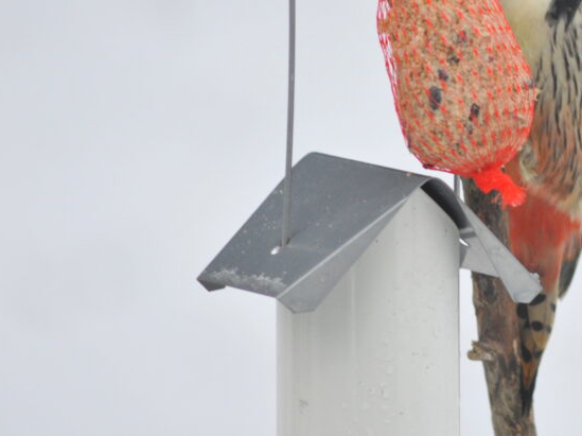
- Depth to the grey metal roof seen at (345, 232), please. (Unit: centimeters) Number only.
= 79.0
